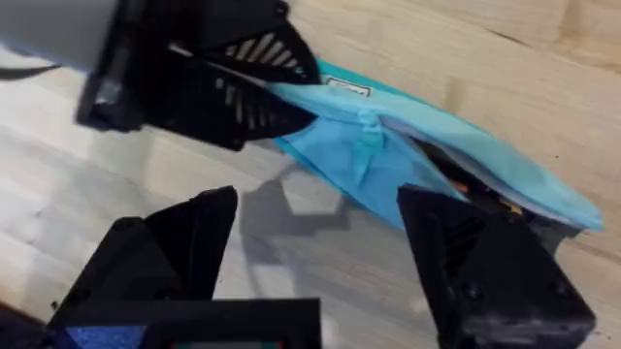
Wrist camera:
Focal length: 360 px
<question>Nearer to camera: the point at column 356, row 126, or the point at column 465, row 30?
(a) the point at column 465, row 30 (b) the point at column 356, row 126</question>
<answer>(b)</answer>
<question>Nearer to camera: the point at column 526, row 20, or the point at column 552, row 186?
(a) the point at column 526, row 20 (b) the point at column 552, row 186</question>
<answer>(b)</answer>
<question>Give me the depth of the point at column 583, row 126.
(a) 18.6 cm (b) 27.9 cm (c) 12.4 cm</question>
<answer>(b)</answer>
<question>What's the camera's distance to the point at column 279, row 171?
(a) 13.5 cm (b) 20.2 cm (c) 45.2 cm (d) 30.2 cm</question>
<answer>(d)</answer>
